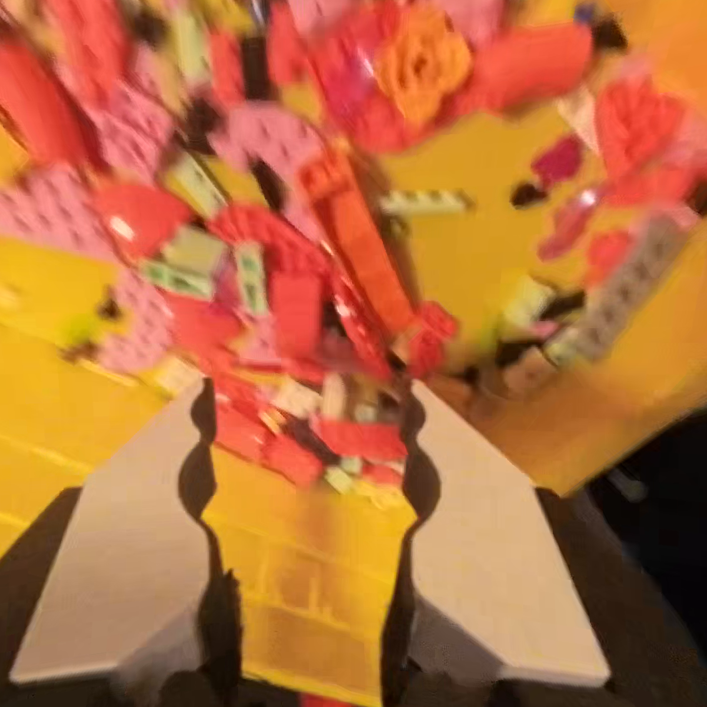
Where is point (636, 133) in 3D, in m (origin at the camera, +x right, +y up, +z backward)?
(0.079, 0.059, -0.158)

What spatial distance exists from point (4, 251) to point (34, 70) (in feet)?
0.21

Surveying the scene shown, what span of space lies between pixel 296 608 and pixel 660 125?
0.20 m

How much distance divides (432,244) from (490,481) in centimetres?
10.1

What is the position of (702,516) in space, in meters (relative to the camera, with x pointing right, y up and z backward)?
(0.281, -0.141, -0.396)

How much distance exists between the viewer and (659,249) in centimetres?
17.0

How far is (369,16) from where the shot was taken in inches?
5.42

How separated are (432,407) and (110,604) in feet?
0.27

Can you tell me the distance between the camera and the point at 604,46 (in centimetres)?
15.1

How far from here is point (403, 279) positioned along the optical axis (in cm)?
18.1

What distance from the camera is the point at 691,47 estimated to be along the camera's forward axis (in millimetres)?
138

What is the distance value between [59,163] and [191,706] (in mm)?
151

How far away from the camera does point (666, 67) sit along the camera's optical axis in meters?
0.15

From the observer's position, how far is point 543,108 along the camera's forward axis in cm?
15.7

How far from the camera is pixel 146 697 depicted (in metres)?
0.06

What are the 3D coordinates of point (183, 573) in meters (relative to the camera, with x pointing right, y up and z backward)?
(-0.027, -0.035, -0.067)

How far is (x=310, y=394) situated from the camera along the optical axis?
20.0 centimetres
